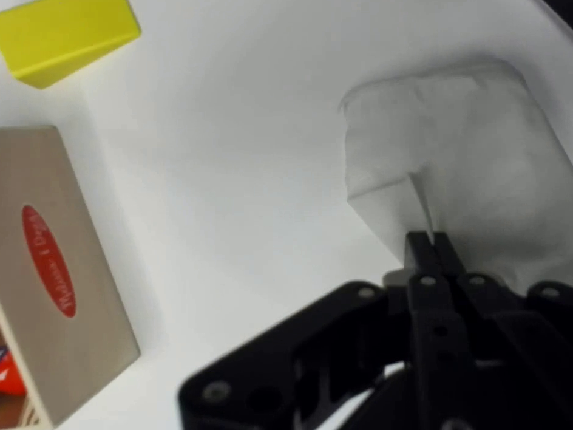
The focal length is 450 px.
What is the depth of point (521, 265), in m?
0.17
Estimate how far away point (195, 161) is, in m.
0.22
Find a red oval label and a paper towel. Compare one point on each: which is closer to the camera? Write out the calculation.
Red oval label: pixel (48, 260), depth ≈ 20.5 cm
Paper towel: pixel (499, 163), depth ≈ 16.9 cm
Compare the depths: 16.9 < 20.5
Closer: paper towel
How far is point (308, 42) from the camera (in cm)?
20.0
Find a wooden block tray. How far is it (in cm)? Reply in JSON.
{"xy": [83, 284], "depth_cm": 22.2}
